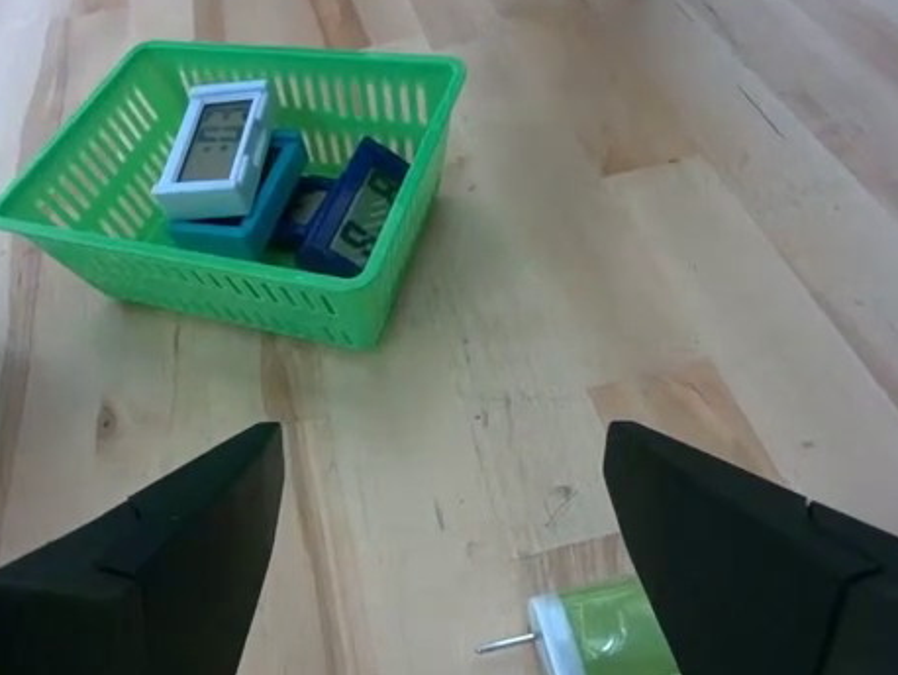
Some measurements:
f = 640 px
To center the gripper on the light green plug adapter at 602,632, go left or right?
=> Right
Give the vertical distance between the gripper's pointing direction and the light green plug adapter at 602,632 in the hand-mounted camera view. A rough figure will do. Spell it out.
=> Down by fifty-nine millimetres
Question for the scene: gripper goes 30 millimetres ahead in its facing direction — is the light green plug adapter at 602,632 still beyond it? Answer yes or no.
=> No
